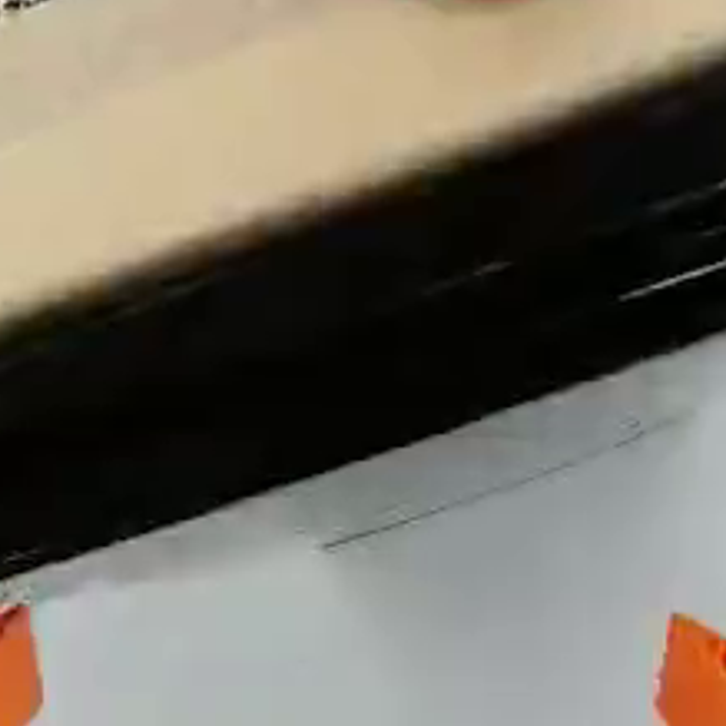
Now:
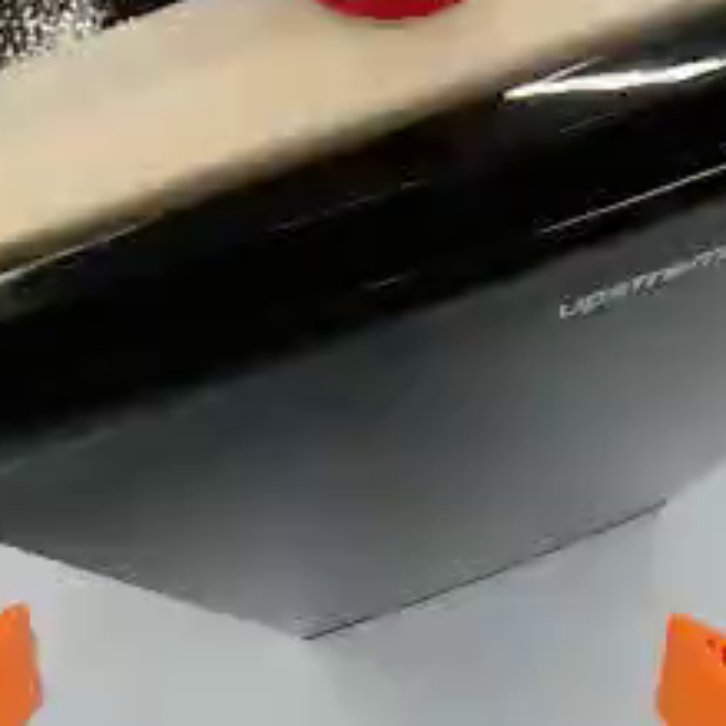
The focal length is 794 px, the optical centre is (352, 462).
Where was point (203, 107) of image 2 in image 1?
[202, 134]
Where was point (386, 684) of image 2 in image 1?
[396, 598]
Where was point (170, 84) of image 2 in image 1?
[152, 94]
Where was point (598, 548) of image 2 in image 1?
[618, 459]
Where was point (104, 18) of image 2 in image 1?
out of view
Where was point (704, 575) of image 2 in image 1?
out of view
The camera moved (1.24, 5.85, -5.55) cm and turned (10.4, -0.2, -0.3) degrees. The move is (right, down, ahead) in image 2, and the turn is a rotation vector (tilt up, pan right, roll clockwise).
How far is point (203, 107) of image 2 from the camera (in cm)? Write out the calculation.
Match in image 1: (202, 134)
Lens distortion: small
Without the rotation = (202, 134) rotated by (-10.4, 0.2, 0.3) degrees = (214, 292)
Shift in y = 292 - 107 = 185 px
Pixels from centre = 292 - 462 = -170 px
Depth = (focal length · move down - pixels from centre · move ahead) / shift = (794 · 5.85 - (-170) · (-5.55)) / 185 = (4644.9 - 943.5) / 185 = 3701.4 / 185 = 20.0 cm
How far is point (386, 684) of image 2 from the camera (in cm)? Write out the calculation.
Match in image 1: (396, 598)
Lens distortion: small
Without the rotation = (396, 598) rotated by (-10.4, 0.2, 0.3) degrees = (400, 753)
Shift in y = 753 - 684 = 69 px
Pixels from centre = 753 - 462 = 291 px
Depth = (focal length · move down - pixels from centre · move ahead) / shift = (794 · 5.85 - 291 · (-5.55)) / 69 = (4644.9 - (-1615.05)) / 69 = 6259.95 / 69 = 90.7 cm
